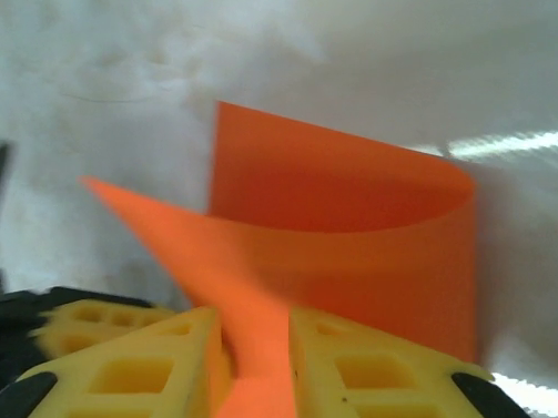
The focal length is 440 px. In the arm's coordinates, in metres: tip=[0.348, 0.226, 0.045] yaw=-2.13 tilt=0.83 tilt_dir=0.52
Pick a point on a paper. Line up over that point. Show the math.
Paper: pixel (364, 225)
Where the gripper would land: (346, 281)
Error right in the picture ≈ 0.005 m
Error up in the picture ≈ 0.016 m
Picture right, in the arm's axes = (cos(yaw), sin(yaw)) = (cos(-2.13), sin(-2.13)) = (-0.531, -0.848)
Picture up, in the arm's axes = (-sin(yaw), cos(yaw)) = (0.848, -0.531)
Move = error right × picture right + error up × picture up = 0.005 × (-0.531, -0.848) + 0.016 × (0.848, -0.531) = (0.011, -0.013) m
New position = tip + move = (0.348, 0.226) + (0.011, -0.013) = (0.359, 0.213) m
Distance to move = √(0.011² + (-0.013)²) = 0.017 m
Lined up to begin with (within 0.02 m)? 0.017 < 0.02, so yes
